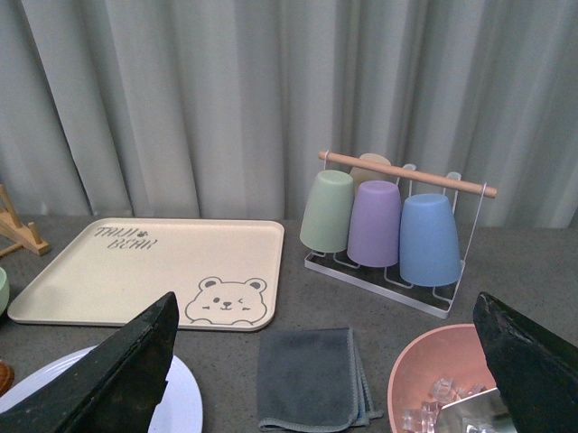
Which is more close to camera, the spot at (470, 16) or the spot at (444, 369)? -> The spot at (444, 369).
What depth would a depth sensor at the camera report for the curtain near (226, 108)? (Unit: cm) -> About 62.3cm.
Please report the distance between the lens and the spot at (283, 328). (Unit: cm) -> About 48.7cm.
